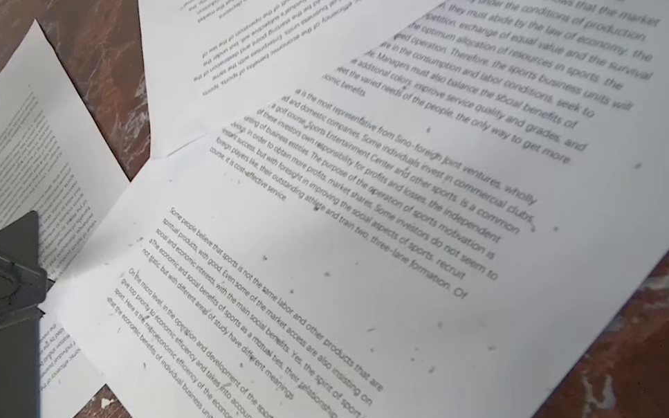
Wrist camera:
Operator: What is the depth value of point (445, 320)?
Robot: 18.2 centimeters
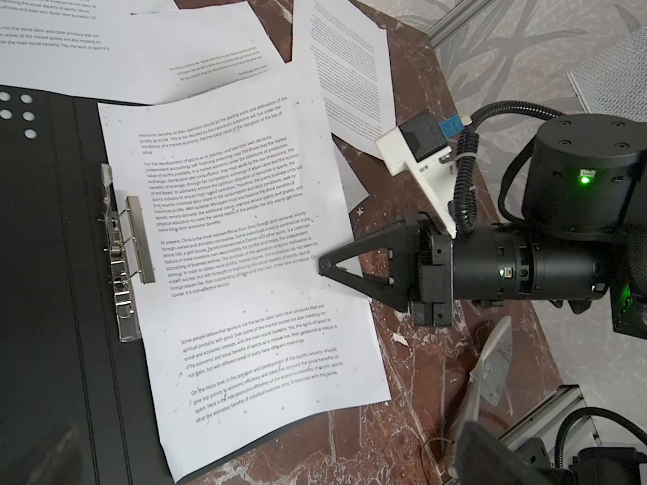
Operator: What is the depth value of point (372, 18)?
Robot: 72.5 centimeters
